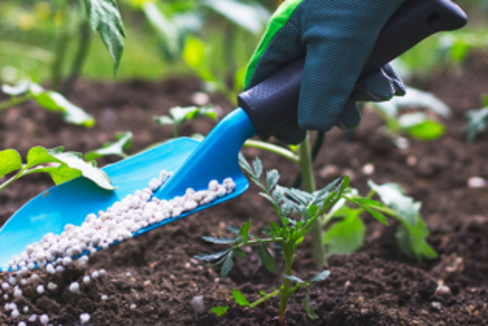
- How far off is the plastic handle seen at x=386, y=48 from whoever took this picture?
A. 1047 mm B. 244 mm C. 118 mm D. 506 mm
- D
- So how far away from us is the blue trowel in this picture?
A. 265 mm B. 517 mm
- B
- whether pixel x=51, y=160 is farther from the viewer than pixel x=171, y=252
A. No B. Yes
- A
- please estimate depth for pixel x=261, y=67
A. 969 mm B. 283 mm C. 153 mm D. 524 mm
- D
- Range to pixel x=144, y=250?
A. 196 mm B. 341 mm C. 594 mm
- C
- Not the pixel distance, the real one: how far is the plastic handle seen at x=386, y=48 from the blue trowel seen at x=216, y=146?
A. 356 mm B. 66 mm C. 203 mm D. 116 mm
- D
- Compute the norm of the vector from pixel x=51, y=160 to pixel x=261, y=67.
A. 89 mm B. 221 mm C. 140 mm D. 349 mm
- C
